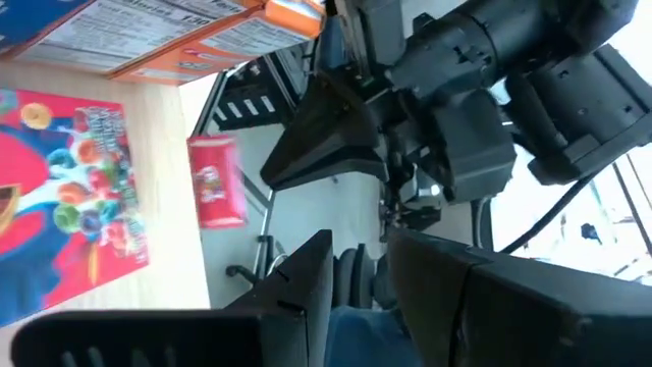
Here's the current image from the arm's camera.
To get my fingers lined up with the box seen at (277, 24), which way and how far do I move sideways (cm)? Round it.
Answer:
3 centimetres left
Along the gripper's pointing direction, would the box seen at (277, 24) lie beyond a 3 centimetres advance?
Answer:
yes
